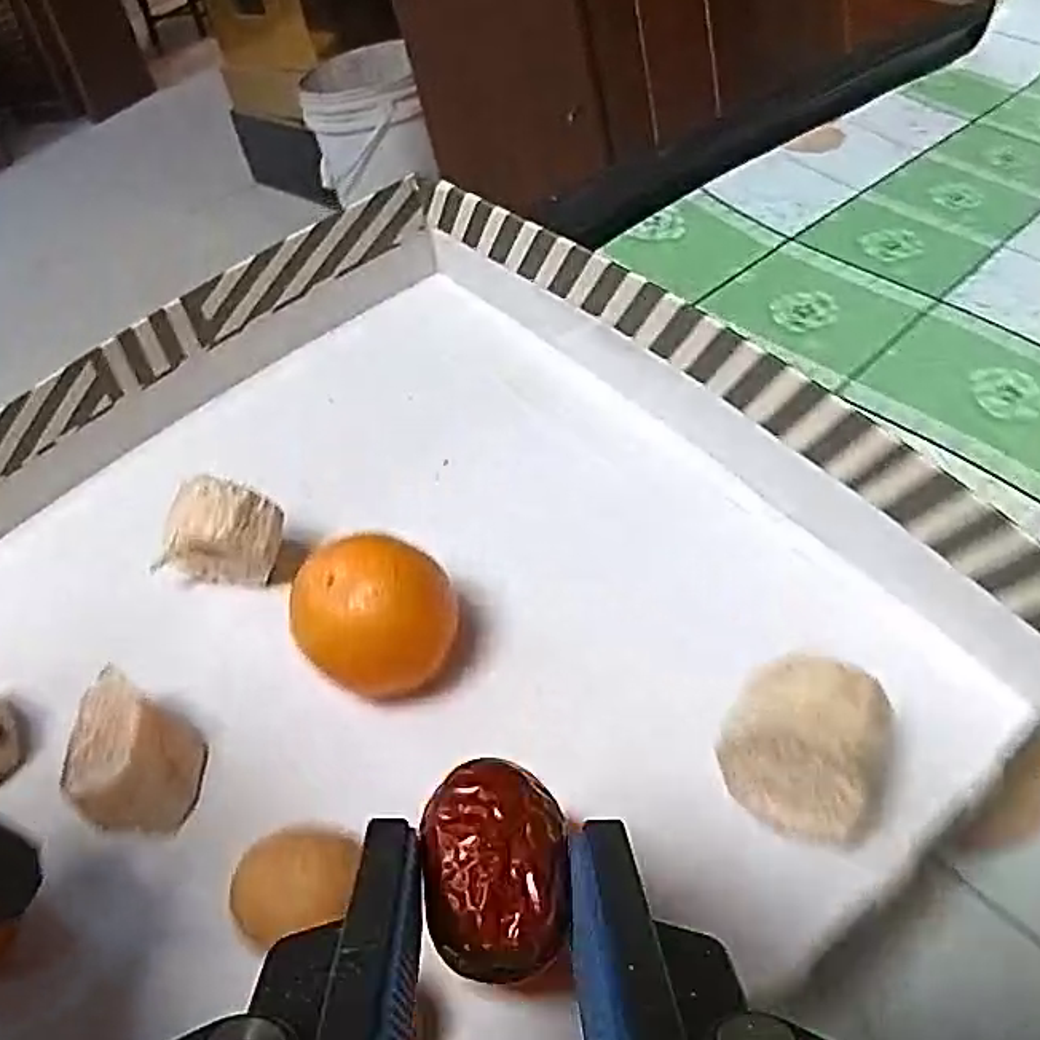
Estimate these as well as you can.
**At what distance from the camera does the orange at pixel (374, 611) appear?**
The orange at pixel (374, 611) sits about 18.8 cm away.

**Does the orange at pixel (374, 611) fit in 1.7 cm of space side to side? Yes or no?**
No

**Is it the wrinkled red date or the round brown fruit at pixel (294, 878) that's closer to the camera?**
I'd say the wrinkled red date.

